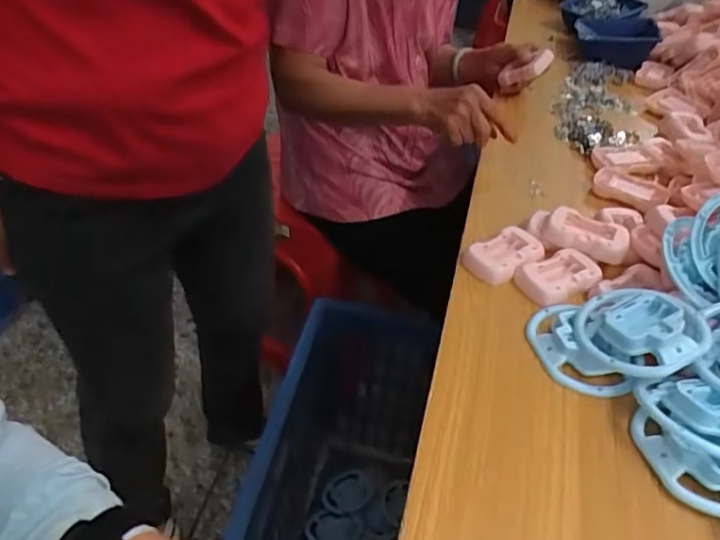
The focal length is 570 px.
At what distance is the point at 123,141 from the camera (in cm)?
51.1

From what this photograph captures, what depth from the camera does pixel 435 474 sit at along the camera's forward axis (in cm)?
41.1

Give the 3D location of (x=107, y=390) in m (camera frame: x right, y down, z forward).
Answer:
(-0.327, 0.156, 0.731)

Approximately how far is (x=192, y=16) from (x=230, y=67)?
6.3cm

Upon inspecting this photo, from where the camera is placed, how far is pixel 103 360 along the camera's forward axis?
707 millimetres

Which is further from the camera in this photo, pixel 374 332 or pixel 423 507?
pixel 374 332

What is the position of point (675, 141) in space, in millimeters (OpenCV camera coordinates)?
(435, -178, 787)

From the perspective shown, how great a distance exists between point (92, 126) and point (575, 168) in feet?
1.94

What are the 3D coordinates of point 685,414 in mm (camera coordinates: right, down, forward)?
(250, 111, 437)

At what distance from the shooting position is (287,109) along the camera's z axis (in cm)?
86.4

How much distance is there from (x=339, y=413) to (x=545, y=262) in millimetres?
646

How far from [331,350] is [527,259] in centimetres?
52.2

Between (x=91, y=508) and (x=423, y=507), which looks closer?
(x=91, y=508)

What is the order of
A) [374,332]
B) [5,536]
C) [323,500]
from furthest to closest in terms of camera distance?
[323,500], [374,332], [5,536]

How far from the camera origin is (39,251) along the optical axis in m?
0.60

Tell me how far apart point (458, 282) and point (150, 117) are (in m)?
0.33

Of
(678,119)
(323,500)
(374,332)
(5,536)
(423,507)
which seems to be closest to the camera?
(5,536)

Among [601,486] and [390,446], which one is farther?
[390,446]

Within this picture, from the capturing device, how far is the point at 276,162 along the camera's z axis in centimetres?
121.1

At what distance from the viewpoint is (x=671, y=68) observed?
0.98m

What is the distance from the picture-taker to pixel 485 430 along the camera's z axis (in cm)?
44.0

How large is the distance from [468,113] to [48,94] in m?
0.47

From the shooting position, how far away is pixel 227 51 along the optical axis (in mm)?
518
